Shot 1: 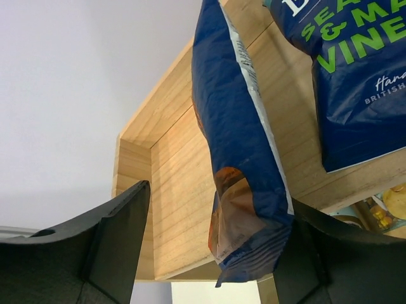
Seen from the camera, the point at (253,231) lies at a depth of 8.4 cm.
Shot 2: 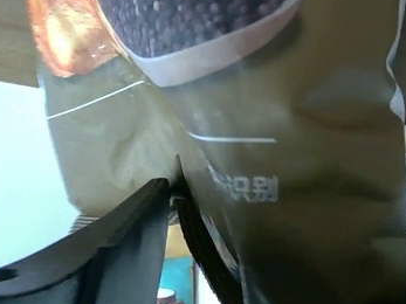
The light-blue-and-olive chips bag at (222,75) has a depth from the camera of 7.8 cm.
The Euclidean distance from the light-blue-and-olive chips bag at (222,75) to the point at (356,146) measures 2.6 cm.
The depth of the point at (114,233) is 10.0 cm.
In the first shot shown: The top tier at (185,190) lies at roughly 28.3 cm from the camera.
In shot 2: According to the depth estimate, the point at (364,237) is 7.8 cm from the camera.
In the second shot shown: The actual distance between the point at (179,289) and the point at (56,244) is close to 53.4 cm.
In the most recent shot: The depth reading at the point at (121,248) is 9.8 cm.
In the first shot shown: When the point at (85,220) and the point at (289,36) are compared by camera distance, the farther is the point at (289,36).
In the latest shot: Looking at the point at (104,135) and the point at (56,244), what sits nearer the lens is the point at (56,244).
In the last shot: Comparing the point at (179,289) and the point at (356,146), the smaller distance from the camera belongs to the point at (356,146).
